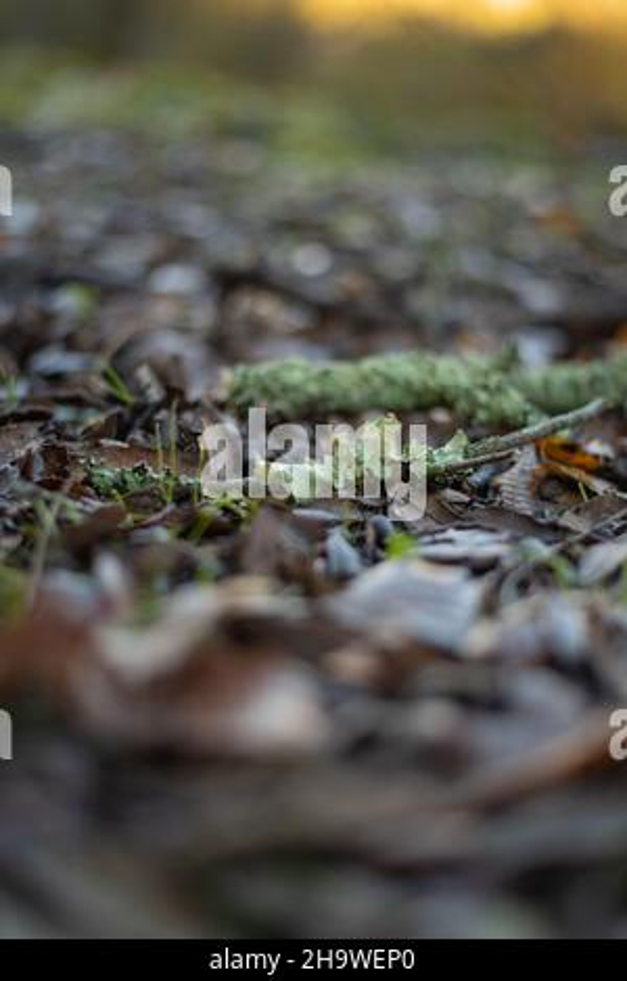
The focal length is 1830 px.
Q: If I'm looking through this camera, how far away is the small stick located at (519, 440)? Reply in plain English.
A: 0.654m, roughly.
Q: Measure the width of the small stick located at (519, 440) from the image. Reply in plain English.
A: That'd be about 0.005m.
